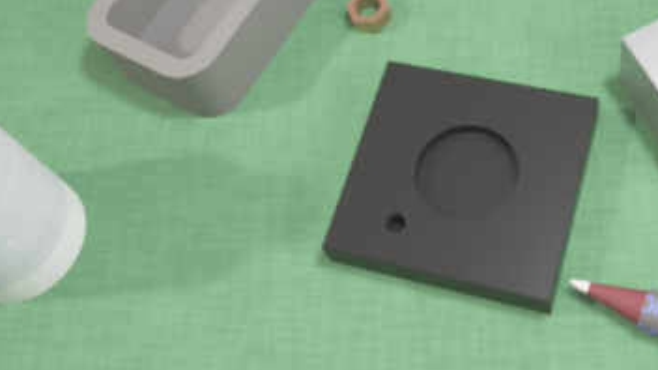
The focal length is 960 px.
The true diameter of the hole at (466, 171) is 0.038 meters.
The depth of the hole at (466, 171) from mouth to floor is 0.006 meters.
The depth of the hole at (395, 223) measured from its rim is 0.007 meters.
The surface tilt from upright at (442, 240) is 90 deg.
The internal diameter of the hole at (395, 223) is 0.007 meters.
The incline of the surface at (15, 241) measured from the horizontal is 90 deg.
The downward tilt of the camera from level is 62 deg.
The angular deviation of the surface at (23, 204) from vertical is 0 deg.
